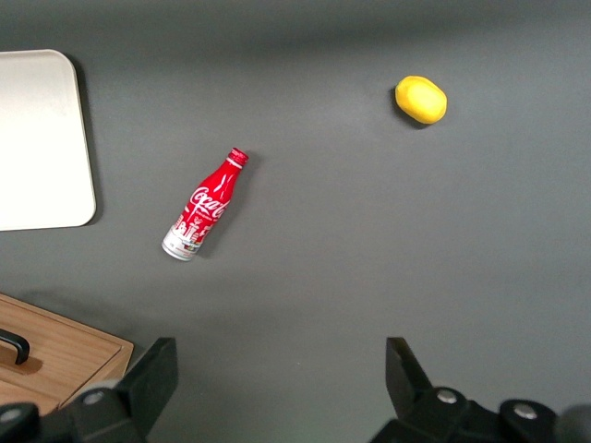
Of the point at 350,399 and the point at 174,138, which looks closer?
the point at 174,138

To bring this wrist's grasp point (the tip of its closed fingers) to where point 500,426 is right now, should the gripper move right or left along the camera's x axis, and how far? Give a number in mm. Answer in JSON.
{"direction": "right", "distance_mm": 61}

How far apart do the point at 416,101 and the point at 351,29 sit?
149mm

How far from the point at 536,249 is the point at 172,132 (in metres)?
0.629

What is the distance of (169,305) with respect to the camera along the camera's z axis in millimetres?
600

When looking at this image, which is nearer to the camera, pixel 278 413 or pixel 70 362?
pixel 70 362

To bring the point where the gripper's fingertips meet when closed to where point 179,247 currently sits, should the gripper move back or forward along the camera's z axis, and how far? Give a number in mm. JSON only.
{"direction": "forward", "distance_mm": 401}

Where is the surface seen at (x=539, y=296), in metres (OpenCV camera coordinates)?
(0.415, 0.129, 0.609)

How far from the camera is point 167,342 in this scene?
136mm

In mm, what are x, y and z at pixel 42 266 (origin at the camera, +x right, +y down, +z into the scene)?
(-428, 73, 585)

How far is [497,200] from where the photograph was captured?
1.908 ft

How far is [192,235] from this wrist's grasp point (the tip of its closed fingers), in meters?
0.430

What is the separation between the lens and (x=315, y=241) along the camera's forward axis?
587mm

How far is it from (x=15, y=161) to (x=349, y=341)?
24.28 inches

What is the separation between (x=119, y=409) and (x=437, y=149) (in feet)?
1.856

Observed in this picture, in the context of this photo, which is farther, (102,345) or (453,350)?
(453,350)

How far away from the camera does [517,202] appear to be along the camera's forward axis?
58.2 centimetres

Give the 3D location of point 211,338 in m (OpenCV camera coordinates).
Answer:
(-0.151, 0.200, 0.611)

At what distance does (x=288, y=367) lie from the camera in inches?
24.48

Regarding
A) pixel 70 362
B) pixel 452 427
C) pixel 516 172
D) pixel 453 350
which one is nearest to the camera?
pixel 452 427

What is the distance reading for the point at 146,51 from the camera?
533 mm

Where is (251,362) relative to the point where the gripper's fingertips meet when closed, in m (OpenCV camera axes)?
(-0.074, 0.192, 0.464)

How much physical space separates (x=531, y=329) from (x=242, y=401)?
525 mm

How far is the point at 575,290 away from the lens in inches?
23.94

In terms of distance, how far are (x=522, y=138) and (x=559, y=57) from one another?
13.2 centimetres

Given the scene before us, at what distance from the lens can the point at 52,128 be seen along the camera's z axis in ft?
1.798

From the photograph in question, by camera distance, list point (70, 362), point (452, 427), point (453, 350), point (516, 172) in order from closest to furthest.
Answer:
1. point (452, 427)
2. point (70, 362)
3. point (516, 172)
4. point (453, 350)
